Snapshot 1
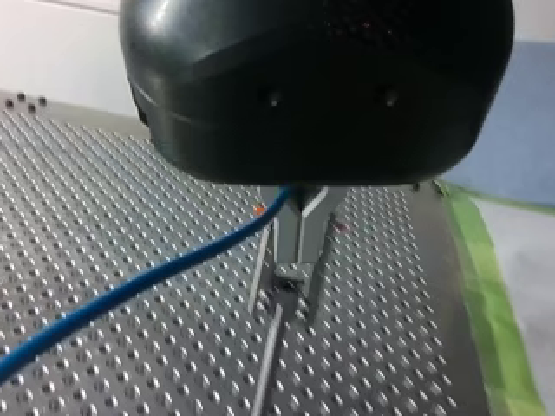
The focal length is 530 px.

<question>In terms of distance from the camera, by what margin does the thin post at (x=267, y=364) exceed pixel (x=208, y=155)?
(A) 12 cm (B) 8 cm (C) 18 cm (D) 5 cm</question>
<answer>(C)</answer>
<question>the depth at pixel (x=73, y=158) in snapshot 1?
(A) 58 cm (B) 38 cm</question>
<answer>(A)</answer>
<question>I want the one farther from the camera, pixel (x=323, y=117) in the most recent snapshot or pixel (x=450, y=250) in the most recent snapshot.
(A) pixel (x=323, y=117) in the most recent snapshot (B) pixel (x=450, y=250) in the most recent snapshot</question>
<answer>(B)</answer>
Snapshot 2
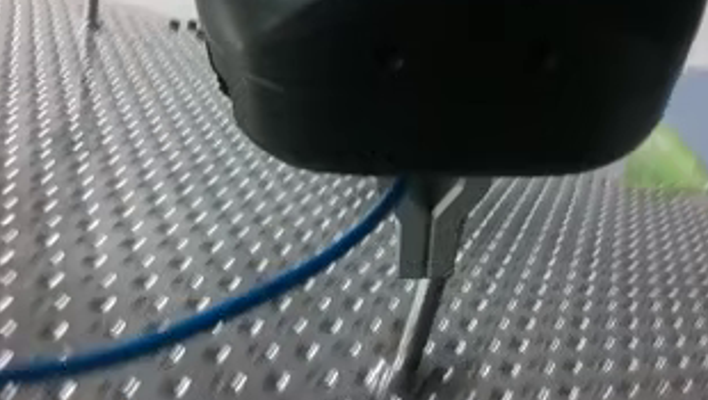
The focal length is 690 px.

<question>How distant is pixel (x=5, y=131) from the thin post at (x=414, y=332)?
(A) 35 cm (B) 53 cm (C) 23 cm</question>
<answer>(C)</answer>
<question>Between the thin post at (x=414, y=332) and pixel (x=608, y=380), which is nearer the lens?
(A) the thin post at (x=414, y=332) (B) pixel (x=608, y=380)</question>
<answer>(A)</answer>
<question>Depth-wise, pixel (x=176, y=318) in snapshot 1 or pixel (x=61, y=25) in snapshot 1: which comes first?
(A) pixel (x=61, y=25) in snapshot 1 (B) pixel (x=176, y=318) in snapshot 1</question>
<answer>(B)</answer>
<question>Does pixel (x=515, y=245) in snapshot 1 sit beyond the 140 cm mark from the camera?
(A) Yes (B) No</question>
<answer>(B)</answer>
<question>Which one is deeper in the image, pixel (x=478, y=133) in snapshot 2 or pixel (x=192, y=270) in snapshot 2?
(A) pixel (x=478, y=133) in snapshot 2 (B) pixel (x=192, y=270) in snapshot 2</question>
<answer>(B)</answer>
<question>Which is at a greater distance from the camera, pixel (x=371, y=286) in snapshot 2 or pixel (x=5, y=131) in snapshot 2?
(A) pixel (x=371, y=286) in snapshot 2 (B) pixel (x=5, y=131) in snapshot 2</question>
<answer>(B)</answer>
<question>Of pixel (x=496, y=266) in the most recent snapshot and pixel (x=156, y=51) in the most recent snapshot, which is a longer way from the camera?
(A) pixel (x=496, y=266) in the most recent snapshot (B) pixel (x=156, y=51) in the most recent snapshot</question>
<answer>(B)</answer>
